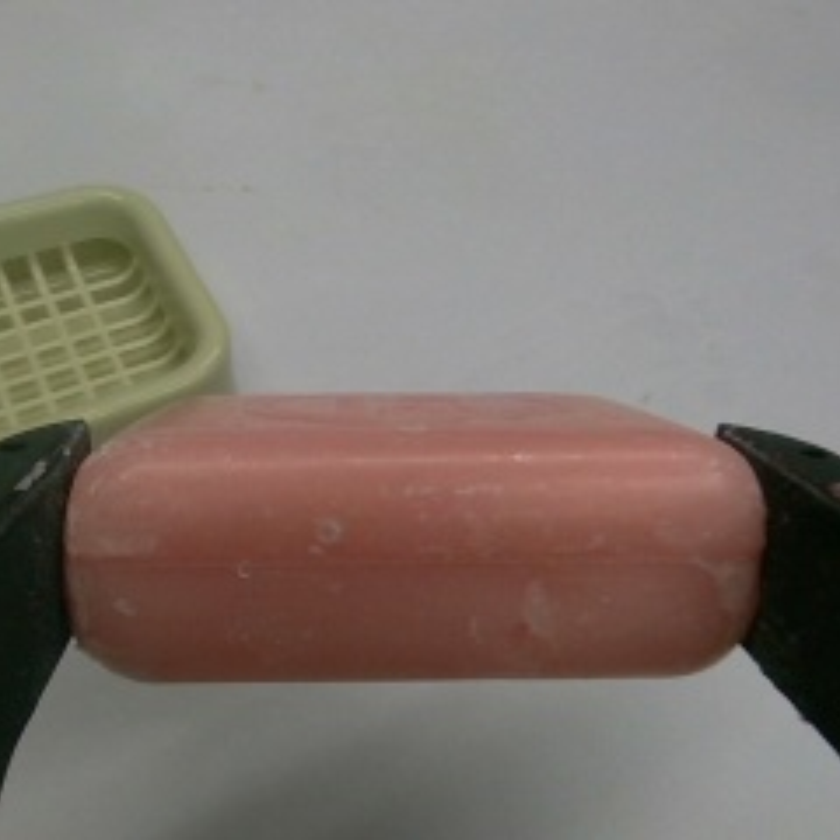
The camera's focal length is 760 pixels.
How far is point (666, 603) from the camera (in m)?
0.08
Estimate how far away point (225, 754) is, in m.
0.16
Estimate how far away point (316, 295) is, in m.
0.24
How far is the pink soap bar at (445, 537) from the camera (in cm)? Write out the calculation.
Real span: about 7.1 cm
Edge pixels: (68, 537), (761, 537)
Span in the image = 761 - 68 = 693 px
Distance = focal length * real span / span in the image = 760 * 7.1 / 693 = 7.8 cm
